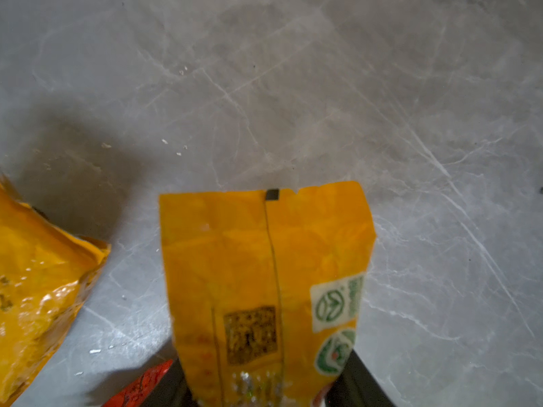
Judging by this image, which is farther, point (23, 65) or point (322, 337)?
point (23, 65)

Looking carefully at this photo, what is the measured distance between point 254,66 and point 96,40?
3.07 inches

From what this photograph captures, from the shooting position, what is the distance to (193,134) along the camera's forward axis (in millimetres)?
123

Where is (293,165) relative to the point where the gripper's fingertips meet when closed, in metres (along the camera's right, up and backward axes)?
(0.016, 0.072, -0.039)

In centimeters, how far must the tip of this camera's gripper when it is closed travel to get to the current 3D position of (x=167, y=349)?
8.5

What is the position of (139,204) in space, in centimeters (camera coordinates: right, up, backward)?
(-7.3, 0.0, -12.5)

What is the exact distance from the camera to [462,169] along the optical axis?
0.152 m

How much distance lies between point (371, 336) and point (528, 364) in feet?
0.478

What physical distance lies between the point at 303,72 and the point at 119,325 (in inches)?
6.86

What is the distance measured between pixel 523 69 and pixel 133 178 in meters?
0.241

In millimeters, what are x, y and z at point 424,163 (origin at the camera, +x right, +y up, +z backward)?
(95, 23, -147)

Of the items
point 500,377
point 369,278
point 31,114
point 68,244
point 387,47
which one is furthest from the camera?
point 500,377

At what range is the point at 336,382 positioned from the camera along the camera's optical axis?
0.070 metres

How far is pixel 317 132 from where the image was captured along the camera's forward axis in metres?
0.133

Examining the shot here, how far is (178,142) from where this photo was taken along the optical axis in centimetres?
12.2

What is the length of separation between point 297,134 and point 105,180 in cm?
10.8

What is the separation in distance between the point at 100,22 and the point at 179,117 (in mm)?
53

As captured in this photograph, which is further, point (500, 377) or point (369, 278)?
point (500, 377)

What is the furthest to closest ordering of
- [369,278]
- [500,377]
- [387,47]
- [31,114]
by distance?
[500,377]
[369,278]
[387,47]
[31,114]

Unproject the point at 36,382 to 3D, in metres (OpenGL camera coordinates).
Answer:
(-0.141, -0.100, -0.132)

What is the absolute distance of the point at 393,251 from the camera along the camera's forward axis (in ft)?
0.507

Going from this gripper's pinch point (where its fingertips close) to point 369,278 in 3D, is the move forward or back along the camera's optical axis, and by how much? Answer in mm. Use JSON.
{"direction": "forward", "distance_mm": 60}

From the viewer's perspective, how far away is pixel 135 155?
0.394 ft

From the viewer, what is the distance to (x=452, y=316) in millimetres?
172

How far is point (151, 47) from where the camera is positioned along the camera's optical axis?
11.3 cm

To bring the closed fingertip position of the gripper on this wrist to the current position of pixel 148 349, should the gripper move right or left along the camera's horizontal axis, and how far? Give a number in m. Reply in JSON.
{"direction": "left", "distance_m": 0.074}

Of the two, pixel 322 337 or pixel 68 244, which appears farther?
pixel 68 244
